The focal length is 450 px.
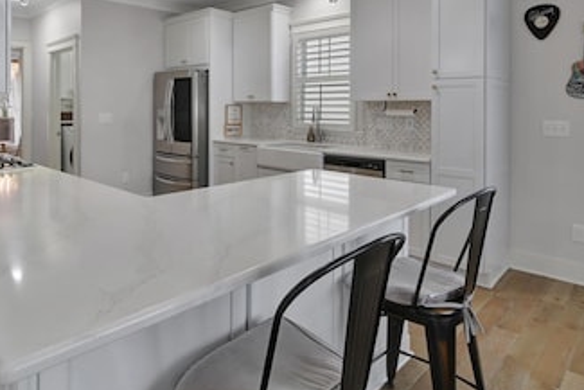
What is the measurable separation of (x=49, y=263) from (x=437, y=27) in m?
3.20

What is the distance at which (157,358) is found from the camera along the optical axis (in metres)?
1.20

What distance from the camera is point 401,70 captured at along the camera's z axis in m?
3.76

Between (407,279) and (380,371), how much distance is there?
27.9 inches

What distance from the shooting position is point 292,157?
14.2 ft

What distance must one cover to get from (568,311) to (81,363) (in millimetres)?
2977

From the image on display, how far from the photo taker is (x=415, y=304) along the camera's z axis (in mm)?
1588

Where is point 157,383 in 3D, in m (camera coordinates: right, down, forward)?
(-0.35, 0.46, 1.22)

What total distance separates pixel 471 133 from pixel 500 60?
0.62 meters

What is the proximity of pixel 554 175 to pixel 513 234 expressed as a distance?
22.1 inches

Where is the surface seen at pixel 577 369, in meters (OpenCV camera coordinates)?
(1.39, 0.81, 2.44)

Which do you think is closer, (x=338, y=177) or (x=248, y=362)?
(x=248, y=362)

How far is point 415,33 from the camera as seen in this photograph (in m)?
3.62

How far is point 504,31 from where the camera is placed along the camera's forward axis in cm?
334

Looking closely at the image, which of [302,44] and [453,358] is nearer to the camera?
[453,358]

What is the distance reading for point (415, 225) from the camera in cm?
379

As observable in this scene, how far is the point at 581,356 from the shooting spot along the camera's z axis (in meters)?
2.55

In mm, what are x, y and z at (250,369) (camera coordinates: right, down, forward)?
(-103, 398, 1146)

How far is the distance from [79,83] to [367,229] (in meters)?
4.54

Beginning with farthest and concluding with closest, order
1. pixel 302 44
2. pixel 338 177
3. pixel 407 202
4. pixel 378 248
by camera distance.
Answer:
pixel 302 44 → pixel 338 177 → pixel 407 202 → pixel 378 248

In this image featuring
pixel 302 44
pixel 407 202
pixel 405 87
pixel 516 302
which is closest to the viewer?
pixel 407 202

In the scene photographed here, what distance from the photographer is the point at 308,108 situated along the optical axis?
4.88m

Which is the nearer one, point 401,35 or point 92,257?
point 92,257
